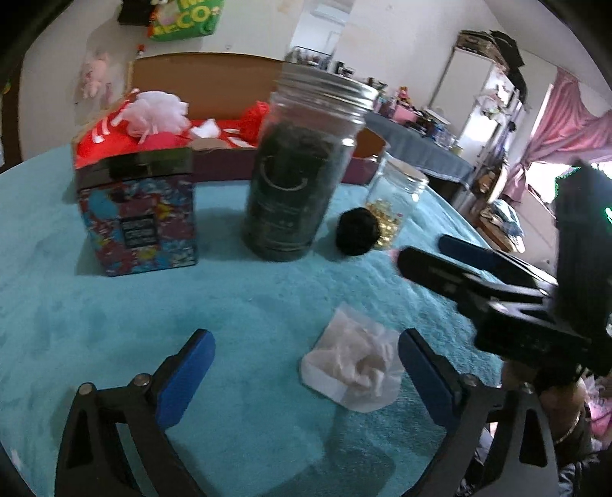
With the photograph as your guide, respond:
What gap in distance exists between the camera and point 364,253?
201mm

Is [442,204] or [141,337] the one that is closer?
[141,337]

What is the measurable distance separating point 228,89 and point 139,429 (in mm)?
474

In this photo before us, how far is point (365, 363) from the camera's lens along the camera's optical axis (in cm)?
11.9

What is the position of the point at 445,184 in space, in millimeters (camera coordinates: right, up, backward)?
(1002, 579, -1403)

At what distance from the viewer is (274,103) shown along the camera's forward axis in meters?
0.10

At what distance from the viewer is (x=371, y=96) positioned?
97 millimetres

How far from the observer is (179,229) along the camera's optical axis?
0.384 feet

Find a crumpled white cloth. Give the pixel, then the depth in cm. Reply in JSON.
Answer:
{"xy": [354, 369], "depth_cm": 11.5}

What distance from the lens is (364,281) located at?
6.96 inches

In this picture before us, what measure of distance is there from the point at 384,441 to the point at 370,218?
0.15 m

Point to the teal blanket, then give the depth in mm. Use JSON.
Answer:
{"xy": [248, 290], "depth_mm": 142}

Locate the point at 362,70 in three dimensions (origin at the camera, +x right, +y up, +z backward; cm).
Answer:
(36.9, 129.9, -112.6)

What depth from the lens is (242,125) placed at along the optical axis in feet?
0.96

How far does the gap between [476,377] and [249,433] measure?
3.90 inches

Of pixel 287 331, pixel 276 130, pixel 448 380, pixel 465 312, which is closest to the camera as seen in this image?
pixel 448 380

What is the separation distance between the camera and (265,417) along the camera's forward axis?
0.09m

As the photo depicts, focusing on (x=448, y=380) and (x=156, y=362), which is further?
(x=156, y=362)

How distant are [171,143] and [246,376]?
0.819 feet
